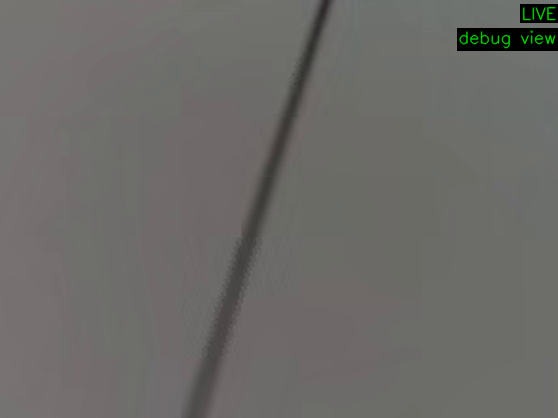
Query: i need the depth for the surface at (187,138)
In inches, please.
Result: 10.8
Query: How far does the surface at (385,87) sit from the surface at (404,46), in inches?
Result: 0.5
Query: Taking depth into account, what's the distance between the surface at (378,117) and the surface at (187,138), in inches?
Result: 1.9
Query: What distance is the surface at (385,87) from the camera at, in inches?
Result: 11.3
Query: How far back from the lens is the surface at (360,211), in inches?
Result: 10.9
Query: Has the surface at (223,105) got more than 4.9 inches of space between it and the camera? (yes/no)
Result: yes
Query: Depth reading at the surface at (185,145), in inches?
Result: 10.8
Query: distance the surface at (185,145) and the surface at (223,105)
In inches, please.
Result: 0.5
